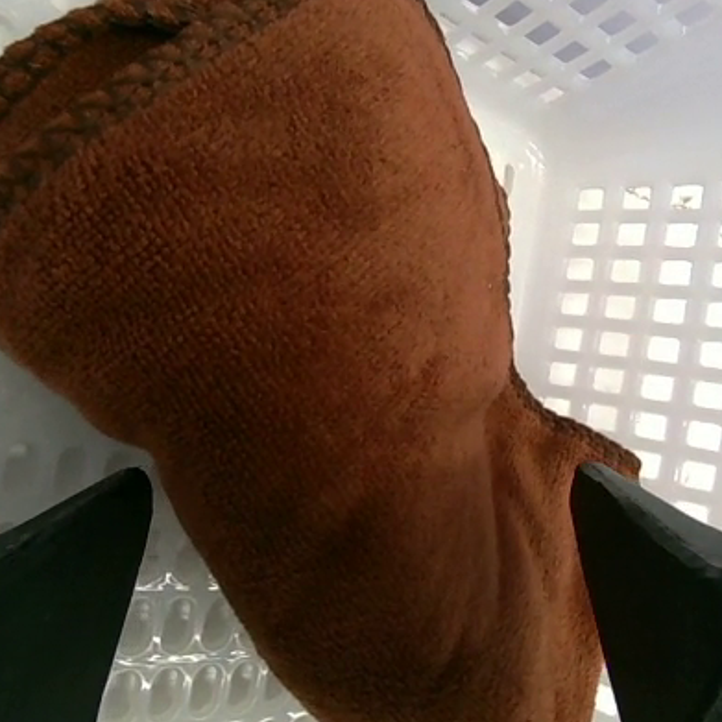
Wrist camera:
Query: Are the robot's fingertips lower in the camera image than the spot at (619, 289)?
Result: yes
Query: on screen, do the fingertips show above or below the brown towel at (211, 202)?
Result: below
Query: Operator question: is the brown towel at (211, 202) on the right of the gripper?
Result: no
